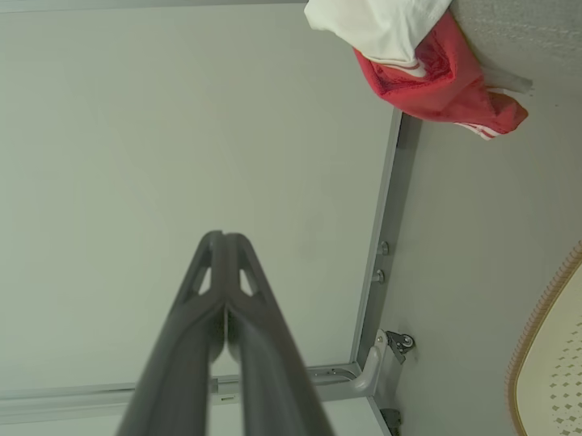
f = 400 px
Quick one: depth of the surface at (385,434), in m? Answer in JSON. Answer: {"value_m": 0.973}
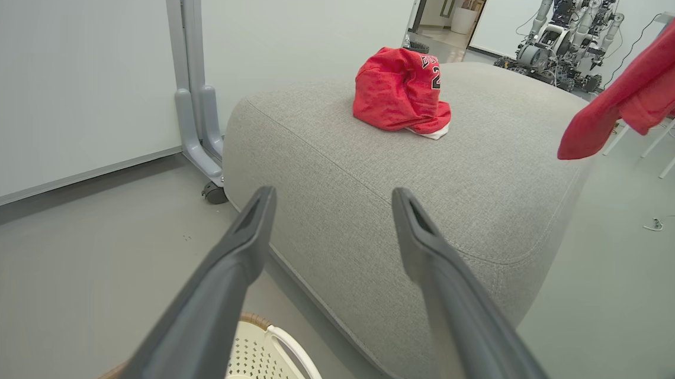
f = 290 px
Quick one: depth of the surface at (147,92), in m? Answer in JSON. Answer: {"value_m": 0.630}
